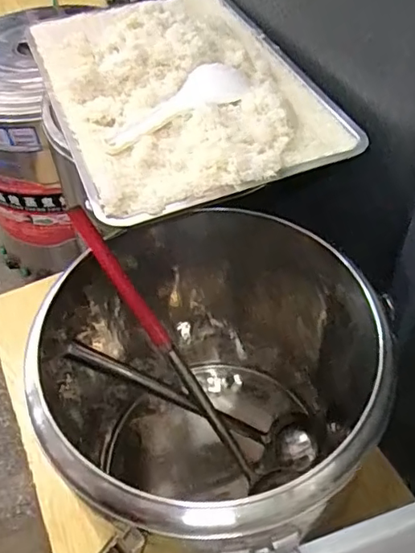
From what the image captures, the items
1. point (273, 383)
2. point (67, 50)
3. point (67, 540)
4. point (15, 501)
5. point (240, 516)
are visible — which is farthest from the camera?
point (15, 501)

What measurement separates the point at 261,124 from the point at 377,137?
0.167m

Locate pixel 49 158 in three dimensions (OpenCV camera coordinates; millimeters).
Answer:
(-367, -275, 1273)

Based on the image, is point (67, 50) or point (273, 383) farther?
point (273, 383)

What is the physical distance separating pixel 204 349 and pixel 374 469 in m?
0.394

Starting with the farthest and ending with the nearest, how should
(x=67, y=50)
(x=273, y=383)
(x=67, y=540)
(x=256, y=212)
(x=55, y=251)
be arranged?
(x=55, y=251)
(x=273, y=383)
(x=67, y=540)
(x=67, y=50)
(x=256, y=212)

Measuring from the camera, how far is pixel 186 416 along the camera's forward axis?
1197 millimetres

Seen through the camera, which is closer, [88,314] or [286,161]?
[286,161]

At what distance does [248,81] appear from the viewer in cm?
85.2

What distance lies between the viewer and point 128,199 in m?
0.699

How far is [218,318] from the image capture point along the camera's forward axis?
3.691 ft

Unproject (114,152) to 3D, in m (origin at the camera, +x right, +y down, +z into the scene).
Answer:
(-0.130, -0.174, 0.764)

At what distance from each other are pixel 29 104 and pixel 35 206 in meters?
0.292

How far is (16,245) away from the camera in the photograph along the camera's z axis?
170.1cm

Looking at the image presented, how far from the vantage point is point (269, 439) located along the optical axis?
105.6 cm

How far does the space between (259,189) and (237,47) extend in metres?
0.292

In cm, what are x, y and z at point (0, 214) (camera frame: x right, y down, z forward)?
(-56.6, -17.2, 150.9)

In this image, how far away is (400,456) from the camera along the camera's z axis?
0.880 m

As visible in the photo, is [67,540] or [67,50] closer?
[67,50]

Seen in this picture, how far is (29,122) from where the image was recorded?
1212 mm

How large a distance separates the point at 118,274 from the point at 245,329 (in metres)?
0.409

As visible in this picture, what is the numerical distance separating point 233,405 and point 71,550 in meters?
0.406

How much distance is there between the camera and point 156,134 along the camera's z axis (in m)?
0.780
